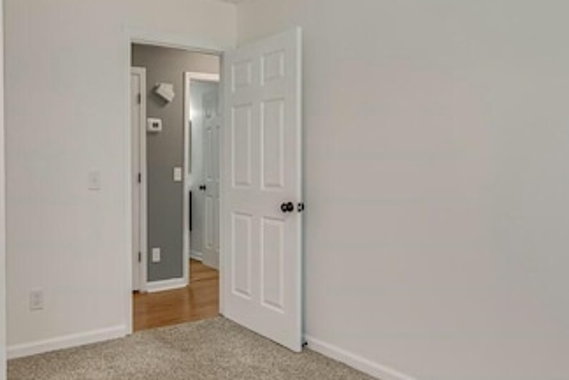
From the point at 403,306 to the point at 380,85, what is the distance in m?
1.22

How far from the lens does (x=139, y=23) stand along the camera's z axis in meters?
3.46

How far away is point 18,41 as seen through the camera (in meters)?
2.92

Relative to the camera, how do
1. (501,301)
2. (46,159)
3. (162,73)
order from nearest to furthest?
1. (501,301)
2. (46,159)
3. (162,73)

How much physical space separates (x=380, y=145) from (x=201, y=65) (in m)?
2.65

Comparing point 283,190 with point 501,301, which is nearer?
point 501,301

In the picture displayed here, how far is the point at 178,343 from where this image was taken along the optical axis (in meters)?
3.41

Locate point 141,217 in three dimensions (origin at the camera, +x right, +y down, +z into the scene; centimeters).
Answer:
(-125, 23, 436)

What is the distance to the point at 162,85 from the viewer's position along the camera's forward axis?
4.71 m

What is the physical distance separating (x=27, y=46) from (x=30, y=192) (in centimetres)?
92

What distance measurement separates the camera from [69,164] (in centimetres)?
320

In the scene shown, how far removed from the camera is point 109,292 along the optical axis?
343 cm

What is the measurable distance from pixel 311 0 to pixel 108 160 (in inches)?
67.9

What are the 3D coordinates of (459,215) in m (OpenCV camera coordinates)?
(0.82, 0.11, 2.74)

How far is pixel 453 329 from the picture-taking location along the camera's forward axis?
9.18 feet

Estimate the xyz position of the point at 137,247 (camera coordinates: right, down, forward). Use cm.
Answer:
(-132, 51, 452)

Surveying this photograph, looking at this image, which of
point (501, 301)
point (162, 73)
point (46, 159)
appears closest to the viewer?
point (501, 301)

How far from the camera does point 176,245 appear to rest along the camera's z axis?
16.2ft

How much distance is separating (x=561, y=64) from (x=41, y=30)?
2.77 meters

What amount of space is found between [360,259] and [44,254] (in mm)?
1947

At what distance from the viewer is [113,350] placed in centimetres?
323

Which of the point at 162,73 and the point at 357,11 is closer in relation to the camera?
the point at 357,11
